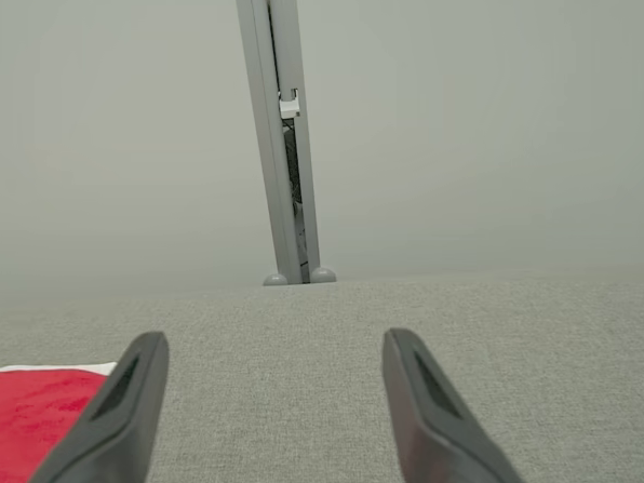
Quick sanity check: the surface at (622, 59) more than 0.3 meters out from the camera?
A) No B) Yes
B)
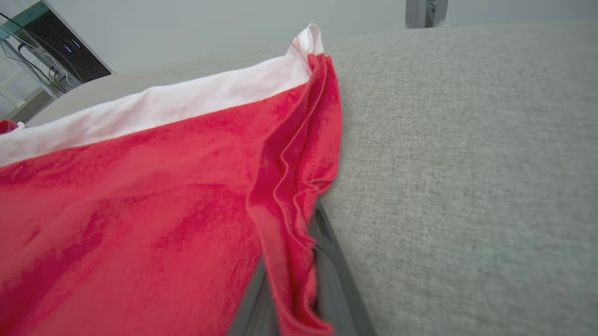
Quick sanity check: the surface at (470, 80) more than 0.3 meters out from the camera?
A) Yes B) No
B)
